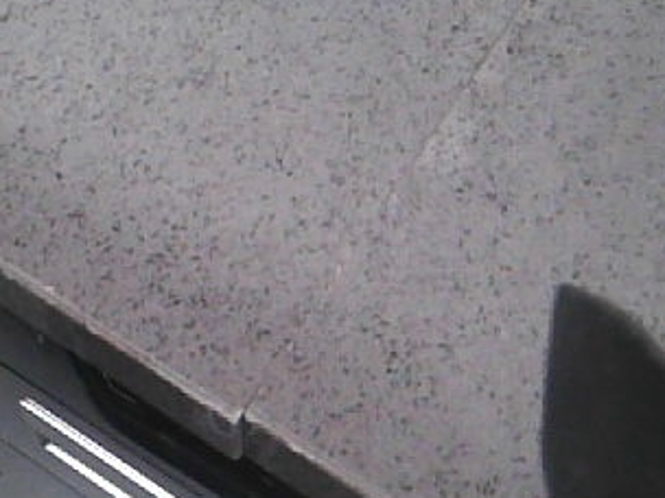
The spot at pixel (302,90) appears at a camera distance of 40 cm.
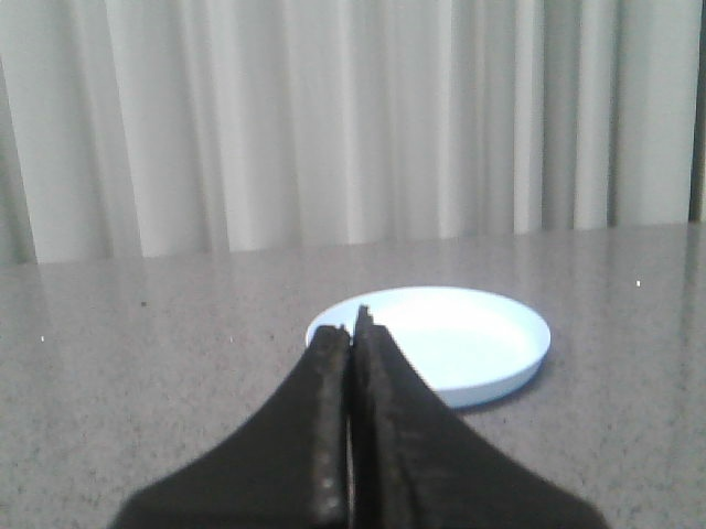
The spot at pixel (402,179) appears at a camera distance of 77 cm.
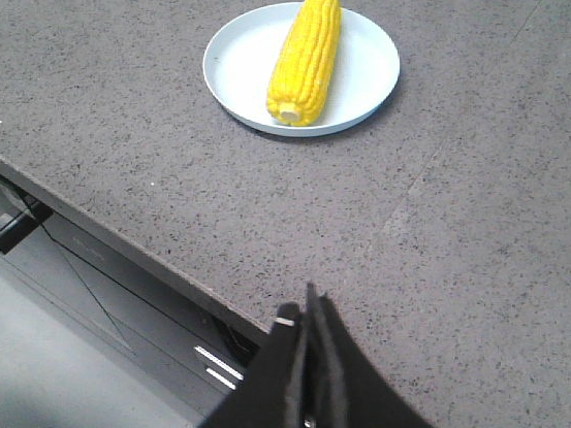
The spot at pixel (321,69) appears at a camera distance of 43 cm.
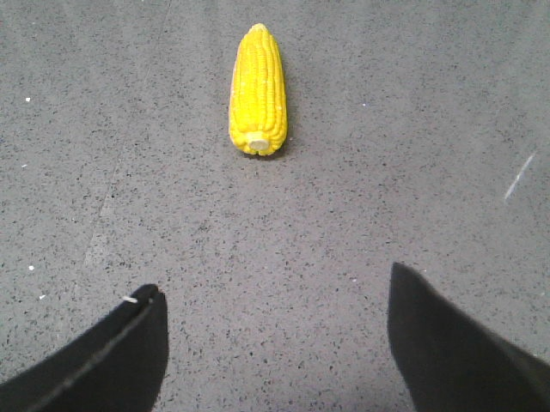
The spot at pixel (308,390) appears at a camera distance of 26 cm.
